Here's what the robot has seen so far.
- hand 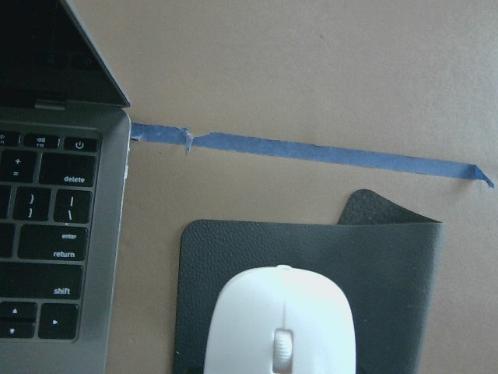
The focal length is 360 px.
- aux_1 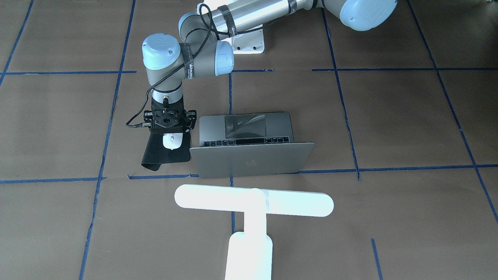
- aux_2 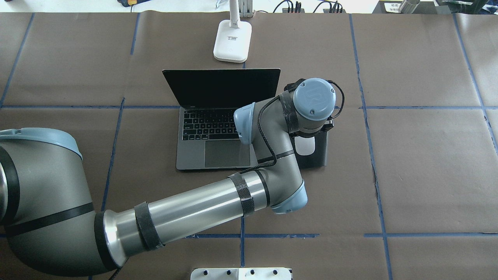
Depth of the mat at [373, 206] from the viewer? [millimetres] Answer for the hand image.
approx. 214 mm
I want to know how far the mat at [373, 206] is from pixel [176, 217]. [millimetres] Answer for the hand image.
approx. 114 mm
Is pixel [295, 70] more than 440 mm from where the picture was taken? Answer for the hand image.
no
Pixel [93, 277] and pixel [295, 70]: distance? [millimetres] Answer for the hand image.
approx. 162 mm
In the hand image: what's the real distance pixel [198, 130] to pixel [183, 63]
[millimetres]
approx. 41 mm
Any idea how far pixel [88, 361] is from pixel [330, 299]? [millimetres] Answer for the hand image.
approx. 123 mm
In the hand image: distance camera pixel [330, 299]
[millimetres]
approx. 134 mm
